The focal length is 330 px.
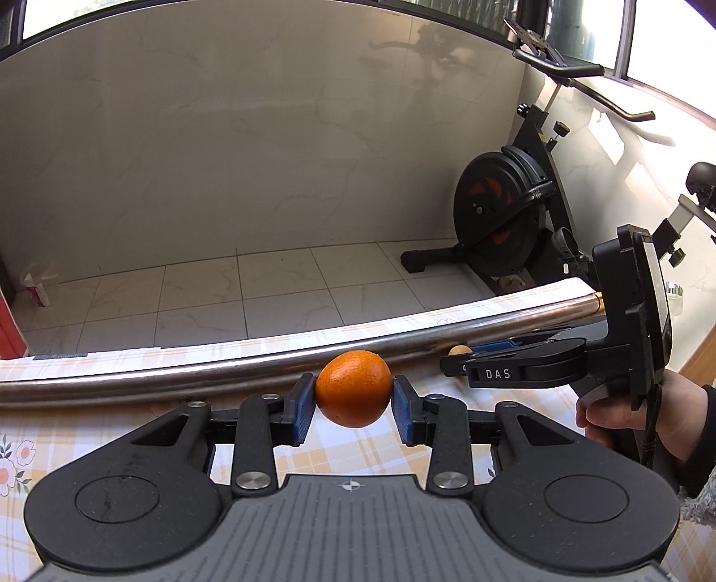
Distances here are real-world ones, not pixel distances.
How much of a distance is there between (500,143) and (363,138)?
2.227 feet

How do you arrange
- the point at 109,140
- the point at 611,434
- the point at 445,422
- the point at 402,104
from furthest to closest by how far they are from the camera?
the point at 402,104 > the point at 109,140 > the point at 611,434 > the point at 445,422

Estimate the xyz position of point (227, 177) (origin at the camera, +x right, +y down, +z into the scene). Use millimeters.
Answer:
(-437, -440, 1064)

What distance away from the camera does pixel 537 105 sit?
2.742ft

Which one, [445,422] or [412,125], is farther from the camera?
[412,125]

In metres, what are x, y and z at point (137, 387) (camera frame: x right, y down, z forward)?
(-0.175, 0.069, 0.226)

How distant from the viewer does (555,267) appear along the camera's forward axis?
36.60 inches

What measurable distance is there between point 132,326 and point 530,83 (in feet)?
5.995

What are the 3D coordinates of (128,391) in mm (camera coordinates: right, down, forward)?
(-184, 72, 224)

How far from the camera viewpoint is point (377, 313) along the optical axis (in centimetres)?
111.6

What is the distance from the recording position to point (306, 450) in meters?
0.231

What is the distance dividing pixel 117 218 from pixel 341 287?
35.11 inches

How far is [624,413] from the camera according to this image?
0.154 metres

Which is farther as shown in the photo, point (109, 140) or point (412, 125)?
point (412, 125)

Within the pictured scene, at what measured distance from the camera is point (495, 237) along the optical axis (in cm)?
112.7

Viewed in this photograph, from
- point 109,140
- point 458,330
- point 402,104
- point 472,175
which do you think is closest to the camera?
point 458,330

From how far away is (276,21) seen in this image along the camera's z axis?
0.759 m

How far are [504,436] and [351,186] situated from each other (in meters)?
1.268

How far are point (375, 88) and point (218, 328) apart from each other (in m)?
0.977

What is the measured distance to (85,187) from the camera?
33.77 inches

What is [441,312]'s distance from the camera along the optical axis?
15.35 inches

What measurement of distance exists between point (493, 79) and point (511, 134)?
0.288 metres

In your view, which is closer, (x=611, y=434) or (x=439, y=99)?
(x=611, y=434)
